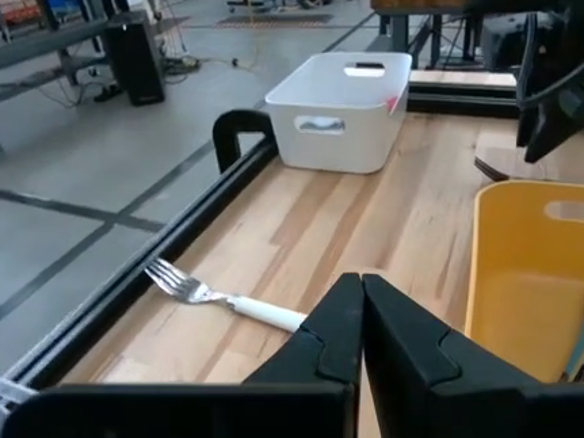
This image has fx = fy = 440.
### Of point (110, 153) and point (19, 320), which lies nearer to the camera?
point (19, 320)

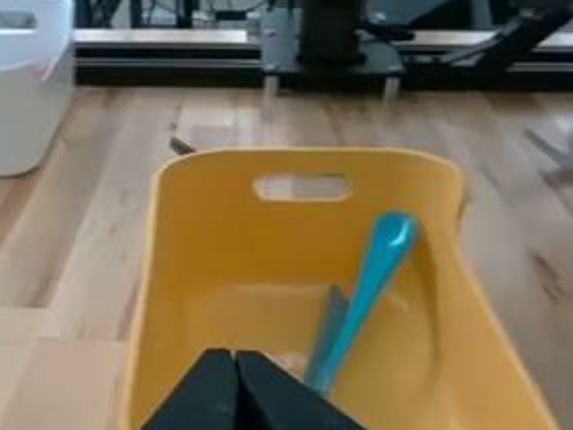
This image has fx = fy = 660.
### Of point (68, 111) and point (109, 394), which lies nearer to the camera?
point (109, 394)

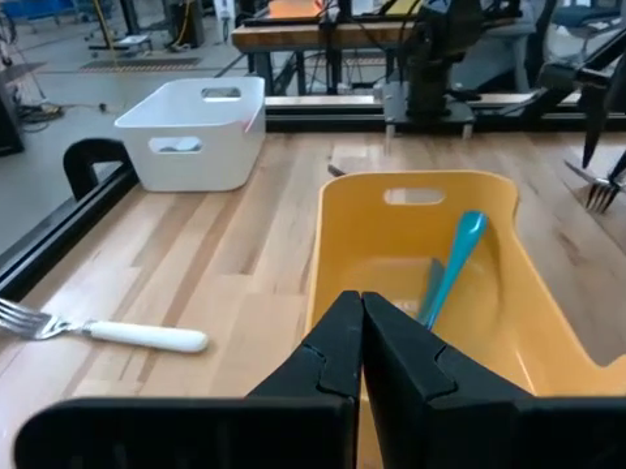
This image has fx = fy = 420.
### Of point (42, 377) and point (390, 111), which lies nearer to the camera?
point (42, 377)

